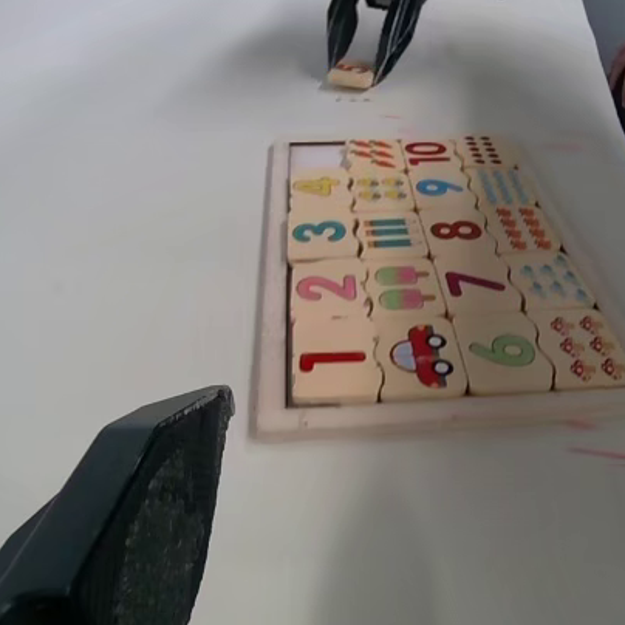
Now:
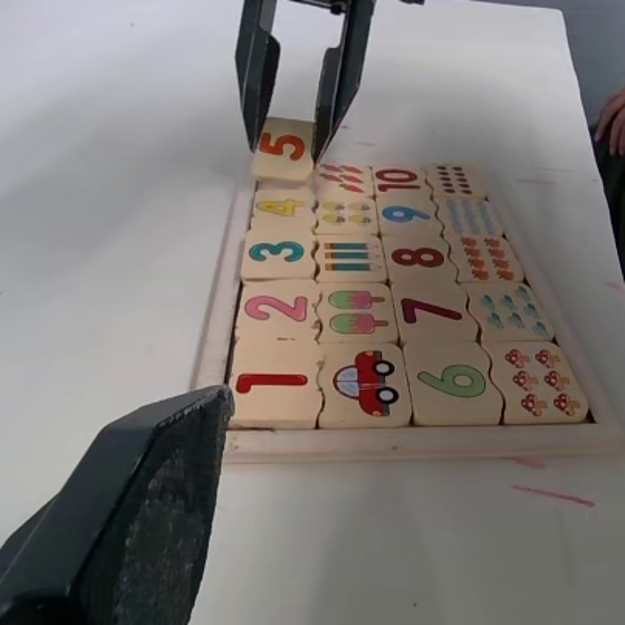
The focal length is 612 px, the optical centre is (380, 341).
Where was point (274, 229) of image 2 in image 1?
[314, 209]
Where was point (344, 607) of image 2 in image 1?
[424, 566]
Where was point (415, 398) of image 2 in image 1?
[469, 369]
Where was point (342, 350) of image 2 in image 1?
[395, 326]
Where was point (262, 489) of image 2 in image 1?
[334, 462]
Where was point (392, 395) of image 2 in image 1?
[447, 367]
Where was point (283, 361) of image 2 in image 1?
[340, 339]
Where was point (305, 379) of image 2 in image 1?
[363, 356]
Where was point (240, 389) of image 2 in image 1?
[304, 368]
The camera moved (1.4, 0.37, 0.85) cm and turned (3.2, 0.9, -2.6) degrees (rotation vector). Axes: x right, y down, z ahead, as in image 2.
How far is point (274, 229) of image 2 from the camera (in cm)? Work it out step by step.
Same point in image 1: (314, 209)
Lens distortion: small
Without the rotation = (314, 209) rotated by (-3.2, -0.9, 2.6) degrees = (310, 241)
Shift in x = 310 - 274 = 36 px
Pixels from centre = 310 - 380 = -70 px
Depth = (focal length * move right - pixels from centre * move ahead) / shift = (612 * 1.4 - (-70) * 0.85) / 36 = (856.8 - (-59.5)) / 36 = 916.3 / 36 = 25.5 cm
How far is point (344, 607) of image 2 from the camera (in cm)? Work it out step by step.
Same point in image 1: (424, 566)
Lens distortion: small
Without the rotation = (424, 566) rotated by (-3.2, -0.9, 2.6) degrees = (404, 607)
Shift in x = 404 - 344 = 60 px
Pixels from centre = 404 - 380 = 24 px
Depth = (focal length * move right - pixels from centre * move ahead) / shift = (612 * 1.4 - 24 * 0.85) / 60 = (856.8 - 20.4) / 60 = 836.4 / 60 = 13.9 cm
